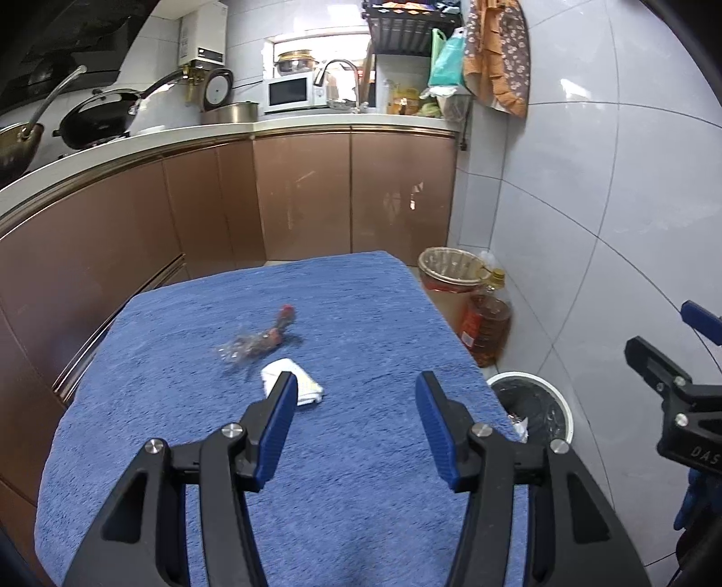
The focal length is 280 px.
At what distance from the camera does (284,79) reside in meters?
1.25

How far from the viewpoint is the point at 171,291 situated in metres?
0.47

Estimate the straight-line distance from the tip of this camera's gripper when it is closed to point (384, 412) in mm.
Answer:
169

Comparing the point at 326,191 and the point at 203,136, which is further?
the point at 326,191

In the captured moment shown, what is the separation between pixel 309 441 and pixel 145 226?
0.68 m

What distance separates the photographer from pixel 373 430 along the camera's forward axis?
0.26m

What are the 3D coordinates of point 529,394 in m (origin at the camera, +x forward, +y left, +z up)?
(0.552, -0.418, -0.222)

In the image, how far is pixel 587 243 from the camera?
43.5 centimetres

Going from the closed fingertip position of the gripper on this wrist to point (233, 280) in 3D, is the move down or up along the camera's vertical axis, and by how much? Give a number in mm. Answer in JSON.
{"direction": "up", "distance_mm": 78}

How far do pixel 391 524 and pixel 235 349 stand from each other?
10.45 inches

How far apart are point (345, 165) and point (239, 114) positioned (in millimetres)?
615

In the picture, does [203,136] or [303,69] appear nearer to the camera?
[203,136]

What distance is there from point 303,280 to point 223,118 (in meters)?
1.15

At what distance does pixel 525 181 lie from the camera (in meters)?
0.70

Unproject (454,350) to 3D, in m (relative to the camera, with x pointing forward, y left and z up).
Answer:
(0.348, -0.130, -0.062)

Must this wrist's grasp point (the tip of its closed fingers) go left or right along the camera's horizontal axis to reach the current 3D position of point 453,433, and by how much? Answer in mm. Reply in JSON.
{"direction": "right", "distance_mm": 31}

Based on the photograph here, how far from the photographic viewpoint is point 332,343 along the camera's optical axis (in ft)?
1.19

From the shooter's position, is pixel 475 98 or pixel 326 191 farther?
pixel 326 191

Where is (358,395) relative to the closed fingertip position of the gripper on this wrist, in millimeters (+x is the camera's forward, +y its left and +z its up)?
(164, -2, -68)

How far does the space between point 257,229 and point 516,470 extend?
53.45 inches

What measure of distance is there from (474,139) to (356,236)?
0.69 metres

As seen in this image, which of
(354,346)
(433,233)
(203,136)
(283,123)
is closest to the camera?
(354,346)

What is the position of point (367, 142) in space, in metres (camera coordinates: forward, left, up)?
(1.024, -0.047, 0.674)

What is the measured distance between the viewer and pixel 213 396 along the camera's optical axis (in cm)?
28.4

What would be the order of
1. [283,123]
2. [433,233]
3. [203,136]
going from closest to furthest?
[203,136], [283,123], [433,233]

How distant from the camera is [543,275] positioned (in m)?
0.64

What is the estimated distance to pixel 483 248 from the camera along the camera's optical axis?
41.76 inches
